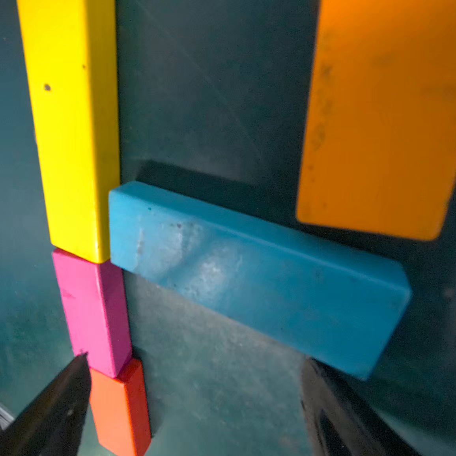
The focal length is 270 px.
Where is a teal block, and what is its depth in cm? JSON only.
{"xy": [257, 278], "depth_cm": 7.8}
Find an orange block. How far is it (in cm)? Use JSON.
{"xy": [393, 114], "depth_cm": 5.4}
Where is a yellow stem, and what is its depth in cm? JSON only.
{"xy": [73, 123], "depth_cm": 9.3}
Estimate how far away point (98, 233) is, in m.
0.11
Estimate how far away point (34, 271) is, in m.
0.16
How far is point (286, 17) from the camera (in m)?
0.07
